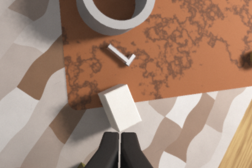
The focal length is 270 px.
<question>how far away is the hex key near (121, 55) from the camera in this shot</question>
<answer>14.7 inches</answer>
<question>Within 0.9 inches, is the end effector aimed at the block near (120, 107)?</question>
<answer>No</answer>
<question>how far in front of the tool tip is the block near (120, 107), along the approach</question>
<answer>6.3 inches</answer>
